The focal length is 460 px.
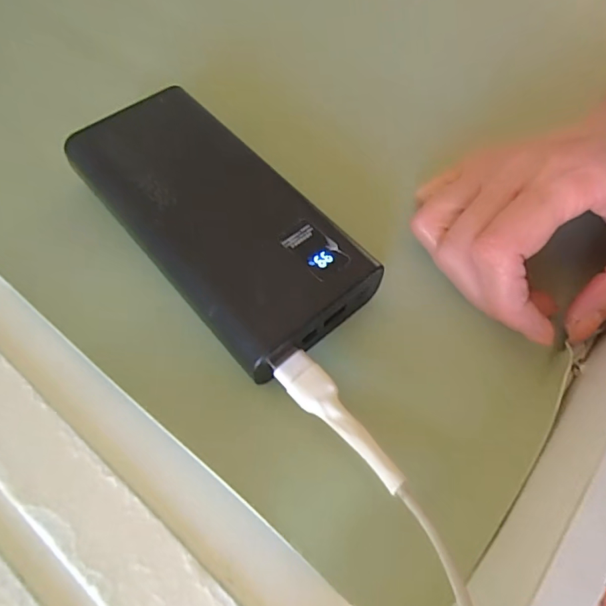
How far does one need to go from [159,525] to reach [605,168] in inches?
7.97

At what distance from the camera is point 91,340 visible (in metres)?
0.184

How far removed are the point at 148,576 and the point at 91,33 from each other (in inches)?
12.37

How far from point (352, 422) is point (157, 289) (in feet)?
0.312

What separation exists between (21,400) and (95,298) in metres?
0.047

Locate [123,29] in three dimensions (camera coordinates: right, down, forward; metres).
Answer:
(-0.116, -0.177, 0.295)

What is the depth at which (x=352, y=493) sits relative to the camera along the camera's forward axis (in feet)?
0.510

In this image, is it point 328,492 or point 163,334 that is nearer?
point 328,492

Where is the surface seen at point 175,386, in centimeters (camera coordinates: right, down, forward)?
(-4.8, 3.2, 17.3)

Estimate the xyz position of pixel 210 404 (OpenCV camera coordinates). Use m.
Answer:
(-0.034, 0.038, 0.170)

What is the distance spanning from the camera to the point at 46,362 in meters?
0.182

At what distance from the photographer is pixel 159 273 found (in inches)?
7.44

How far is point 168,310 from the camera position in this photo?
18.5cm

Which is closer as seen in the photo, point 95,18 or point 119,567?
point 119,567

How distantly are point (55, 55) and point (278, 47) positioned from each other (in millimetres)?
142

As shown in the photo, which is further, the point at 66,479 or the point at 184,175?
the point at 184,175

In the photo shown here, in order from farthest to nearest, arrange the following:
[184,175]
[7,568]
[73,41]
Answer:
[73,41]
[184,175]
[7,568]

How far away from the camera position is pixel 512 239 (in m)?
0.164

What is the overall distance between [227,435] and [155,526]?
0.125 ft

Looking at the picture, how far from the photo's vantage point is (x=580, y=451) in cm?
16.2

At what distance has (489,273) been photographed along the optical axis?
6.65 inches

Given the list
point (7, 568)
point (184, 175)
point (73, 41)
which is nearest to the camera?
point (7, 568)

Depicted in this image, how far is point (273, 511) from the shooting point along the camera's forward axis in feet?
0.486
